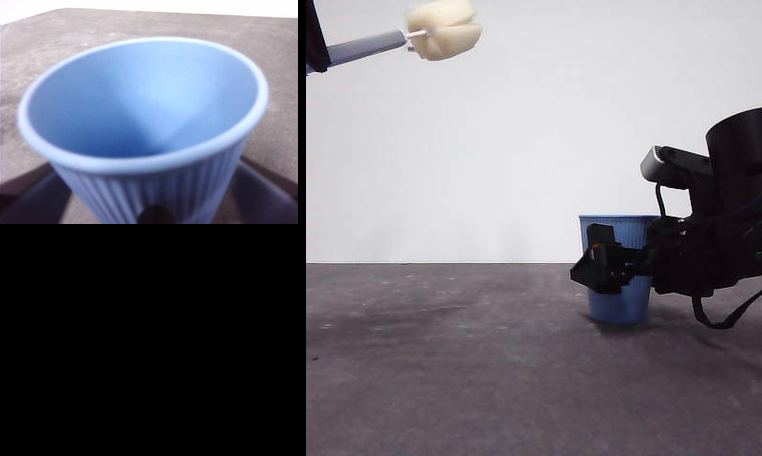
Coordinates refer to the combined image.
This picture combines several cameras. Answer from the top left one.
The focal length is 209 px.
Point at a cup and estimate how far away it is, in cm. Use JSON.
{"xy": [145, 135], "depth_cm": 13.0}
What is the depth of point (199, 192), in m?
0.06
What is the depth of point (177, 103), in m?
0.12
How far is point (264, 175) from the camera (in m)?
0.08
